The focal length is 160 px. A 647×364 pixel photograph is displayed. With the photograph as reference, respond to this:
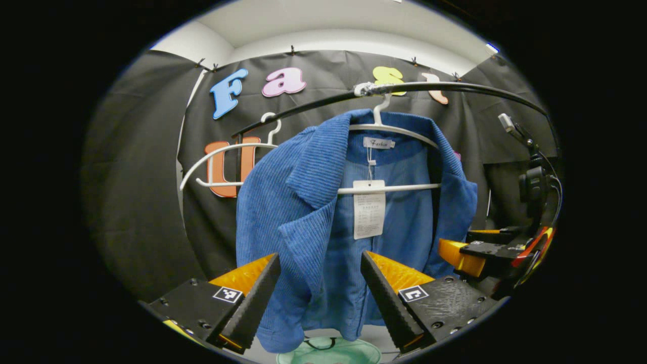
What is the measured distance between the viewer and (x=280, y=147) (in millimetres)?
181

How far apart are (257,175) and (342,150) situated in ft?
0.331

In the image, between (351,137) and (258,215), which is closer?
(258,215)

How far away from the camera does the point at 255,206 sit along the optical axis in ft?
0.556

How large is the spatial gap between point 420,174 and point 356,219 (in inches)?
4.78

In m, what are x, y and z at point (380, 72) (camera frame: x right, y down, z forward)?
(0.293, -0.650, 0.588)

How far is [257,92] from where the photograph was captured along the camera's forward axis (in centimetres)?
61.7

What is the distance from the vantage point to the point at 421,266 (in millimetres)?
196

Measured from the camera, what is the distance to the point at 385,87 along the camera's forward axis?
18.1cm

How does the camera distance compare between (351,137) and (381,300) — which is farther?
(351,137)

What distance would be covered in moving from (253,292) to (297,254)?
69 mm

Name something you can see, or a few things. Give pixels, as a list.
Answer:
- white plastic hanger [389,129]
- black rail [455,89]

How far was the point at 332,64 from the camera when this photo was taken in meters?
0.617

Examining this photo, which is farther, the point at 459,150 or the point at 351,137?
the point at 459,150

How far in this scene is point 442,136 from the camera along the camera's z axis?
0.574 ft

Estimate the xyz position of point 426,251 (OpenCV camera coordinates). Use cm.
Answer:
(16.3, 11.8, 19.6)

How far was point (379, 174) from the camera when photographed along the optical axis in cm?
20.4

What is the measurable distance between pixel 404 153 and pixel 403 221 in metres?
0.112
